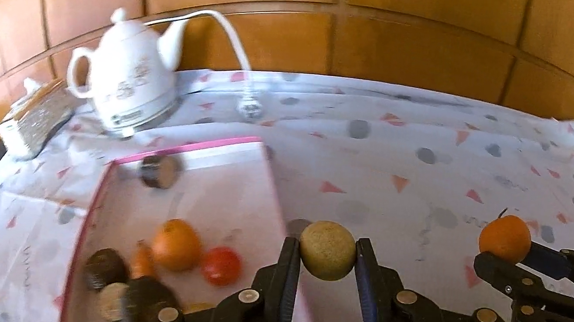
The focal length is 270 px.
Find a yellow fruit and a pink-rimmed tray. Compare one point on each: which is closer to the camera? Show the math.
Yellow fruit: at (326, 245), depth: about 11.1 cm
Pink-rimmed tray: at (222, 192), depth: about 25.3 cm
Comparison: 11.1 < 25.3
Answer: yellow fruit
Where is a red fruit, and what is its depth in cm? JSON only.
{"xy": [220, 265], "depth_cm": 17.0}
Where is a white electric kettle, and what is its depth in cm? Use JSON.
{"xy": [131, 87], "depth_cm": 29.4}
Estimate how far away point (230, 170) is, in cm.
27.9
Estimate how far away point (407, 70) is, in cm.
46.9
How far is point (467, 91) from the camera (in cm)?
48.9
